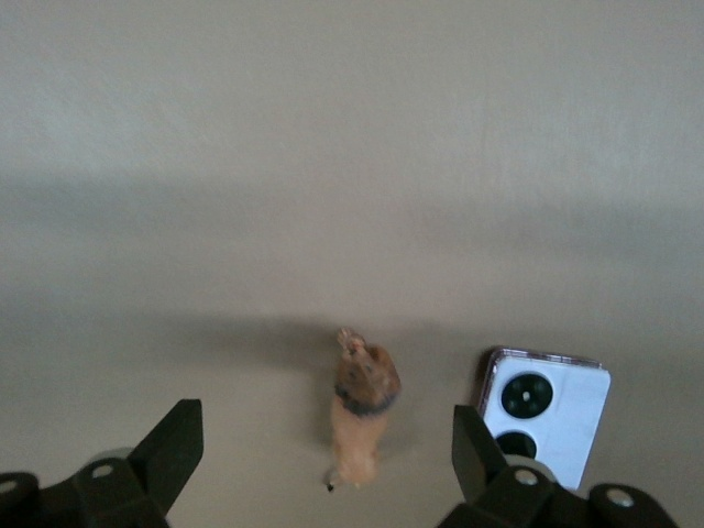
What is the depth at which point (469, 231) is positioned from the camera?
0.250 m

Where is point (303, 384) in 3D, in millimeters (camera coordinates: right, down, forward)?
(-33, 73, 269)

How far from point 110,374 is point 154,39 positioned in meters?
0.200

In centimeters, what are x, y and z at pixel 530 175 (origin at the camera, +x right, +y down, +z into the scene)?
(10.1, -5.4, 24.4)

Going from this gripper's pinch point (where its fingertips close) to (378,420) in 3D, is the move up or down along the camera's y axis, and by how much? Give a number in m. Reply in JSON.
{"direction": "down", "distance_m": 0.028}

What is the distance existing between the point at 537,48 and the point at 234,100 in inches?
6.59

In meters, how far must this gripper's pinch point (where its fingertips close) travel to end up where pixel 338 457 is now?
0.115

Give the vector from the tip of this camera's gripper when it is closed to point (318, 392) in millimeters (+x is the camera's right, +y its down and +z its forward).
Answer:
(-13, 16, 106)

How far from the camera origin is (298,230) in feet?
0.817

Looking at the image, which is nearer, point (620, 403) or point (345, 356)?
point (345, 356)

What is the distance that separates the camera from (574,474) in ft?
0.904

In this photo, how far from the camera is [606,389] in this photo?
261 millimetres

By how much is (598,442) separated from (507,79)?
23.8cm

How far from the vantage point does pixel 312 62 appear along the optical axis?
0.753 feet

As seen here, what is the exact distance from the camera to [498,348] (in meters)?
0.265

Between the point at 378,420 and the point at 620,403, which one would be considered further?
the point at 620,403

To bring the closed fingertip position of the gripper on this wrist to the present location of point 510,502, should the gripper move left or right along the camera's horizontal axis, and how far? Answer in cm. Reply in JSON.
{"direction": "right", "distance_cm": 4.5}

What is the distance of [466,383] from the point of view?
270 millimetres

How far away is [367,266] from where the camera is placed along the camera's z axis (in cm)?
25.4

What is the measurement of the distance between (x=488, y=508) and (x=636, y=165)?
0.232 m

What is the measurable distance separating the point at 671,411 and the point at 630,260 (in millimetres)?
109

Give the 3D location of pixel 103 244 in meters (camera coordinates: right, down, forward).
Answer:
(-0.148, -0.014, 0.249)

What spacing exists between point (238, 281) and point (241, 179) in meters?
0.059

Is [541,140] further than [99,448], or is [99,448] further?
[99,448]

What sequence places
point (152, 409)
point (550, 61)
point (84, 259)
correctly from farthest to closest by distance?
point (152, 409), point (84, 259), point (550, 61)

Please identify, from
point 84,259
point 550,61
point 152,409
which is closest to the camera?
point 550,61

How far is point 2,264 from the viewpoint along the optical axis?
0.824 ft
